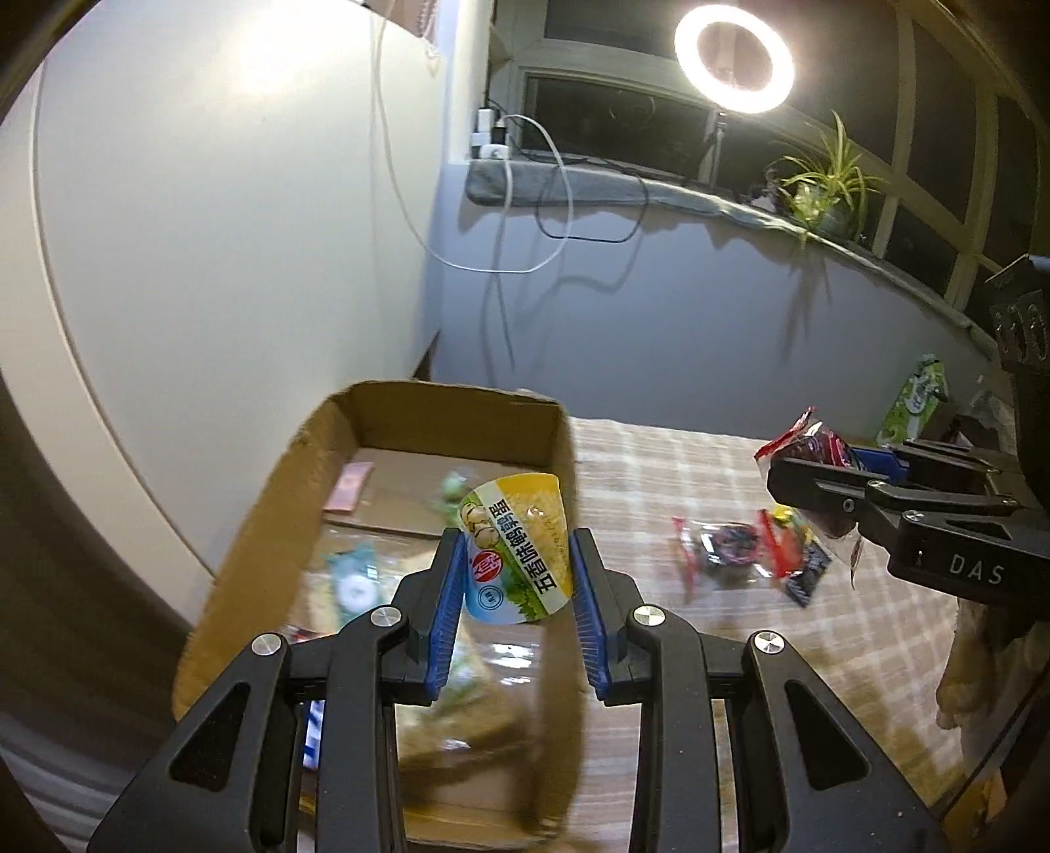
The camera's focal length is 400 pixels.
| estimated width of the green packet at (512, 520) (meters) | 0.029 |
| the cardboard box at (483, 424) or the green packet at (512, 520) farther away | cardboard box |
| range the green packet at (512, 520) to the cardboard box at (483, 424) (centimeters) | 17.0 |
